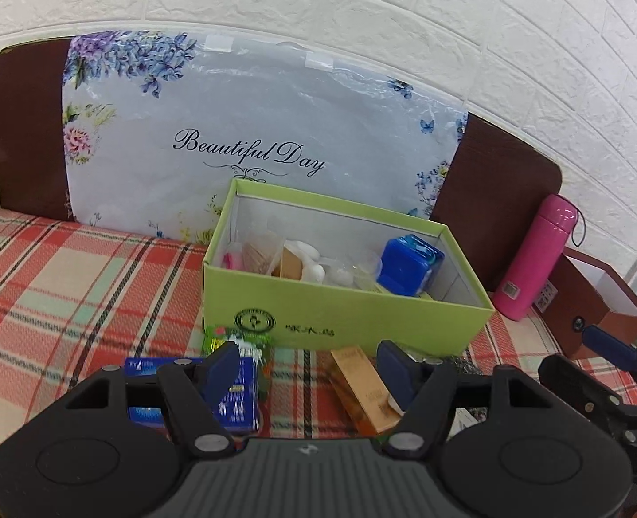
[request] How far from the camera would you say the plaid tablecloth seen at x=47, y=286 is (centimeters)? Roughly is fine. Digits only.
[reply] 27
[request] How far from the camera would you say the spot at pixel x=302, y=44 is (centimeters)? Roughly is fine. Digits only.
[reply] 30
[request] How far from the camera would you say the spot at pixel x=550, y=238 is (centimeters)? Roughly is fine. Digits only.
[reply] 39
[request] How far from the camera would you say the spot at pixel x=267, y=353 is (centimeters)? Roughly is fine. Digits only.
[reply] 28
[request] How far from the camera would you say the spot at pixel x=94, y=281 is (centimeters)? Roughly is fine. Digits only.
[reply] 30
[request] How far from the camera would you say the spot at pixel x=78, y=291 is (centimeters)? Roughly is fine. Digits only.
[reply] 28
